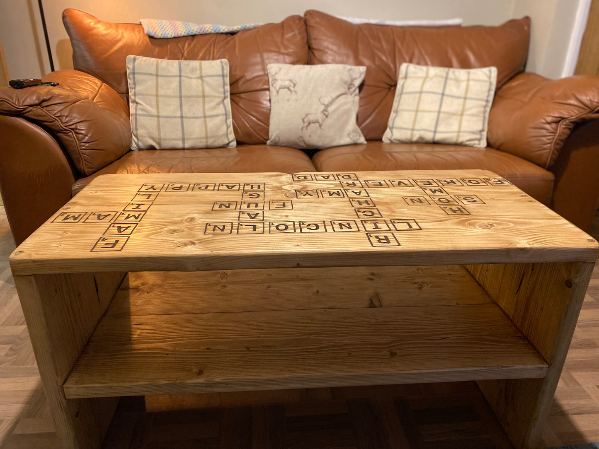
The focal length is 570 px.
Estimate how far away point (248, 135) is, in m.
1.93
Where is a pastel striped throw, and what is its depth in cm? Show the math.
Pixel: (186, 28)
Edges: (142, 25), (260, 24)
Span in pixels = √((260 - 142)² + (25 - 24)²) = 118 px
Actual span ≈ 40.5 cm
Depth = focal length × actual span / span in pixels = 570 × 40.5 / 118 = 195.6 cm
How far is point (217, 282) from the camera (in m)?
1.32
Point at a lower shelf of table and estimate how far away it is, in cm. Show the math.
Pixel: (297, 330)
Edges: (89, 341), (513, 327)
Span in pixels = √((513 - 89)² + (341 - 327)²) = 424 px
Actual span ≈ 87.9 cm
Depth = focal length × actual span / span in pixels = 570 × 87.9 / 424 = 118.2 cm
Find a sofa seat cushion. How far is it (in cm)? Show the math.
Pixel: (207, 161)
Edges: (76, 181), (308, 157)
Span in pixels = √((308 - 76)² + (181 - 157)²) = 233 px
Actual span ≈ 68.6 cm
Depth = focal length × actual span / span in pixels = 570 × 68.6 / 233 = 167.8 cm
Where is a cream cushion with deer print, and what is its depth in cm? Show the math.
Pixel: (314, 105)
Edges: (270, 109), (357, 101)
Span in pixels = √((357 - 270)² + (109 - 101)²) = 87 px
Actual span ≈ 28.6 cm
Depth = focal length × actual span / span in pixels = 570 × 28.6 / 87 = 187.4 cm
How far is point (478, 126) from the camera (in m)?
1.88
